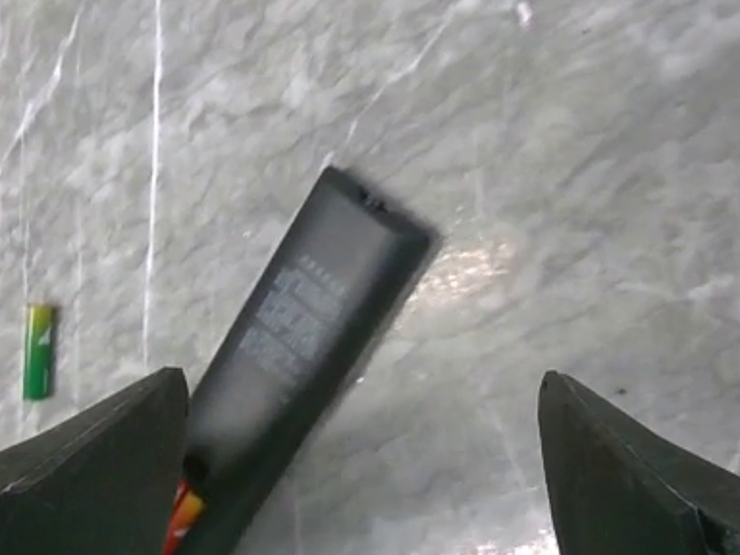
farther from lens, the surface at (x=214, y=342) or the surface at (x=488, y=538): surface at (x=214, y=342)
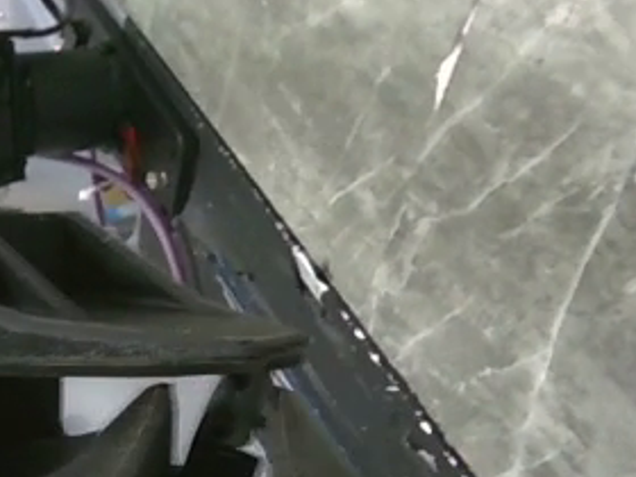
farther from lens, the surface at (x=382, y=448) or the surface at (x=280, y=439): surface at (x=382, y=448)
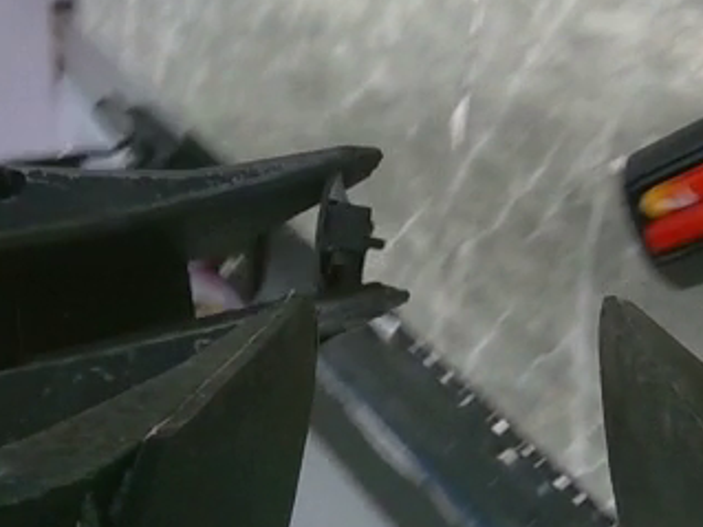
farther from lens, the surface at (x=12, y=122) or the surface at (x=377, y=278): surface at (x=12, y=122)
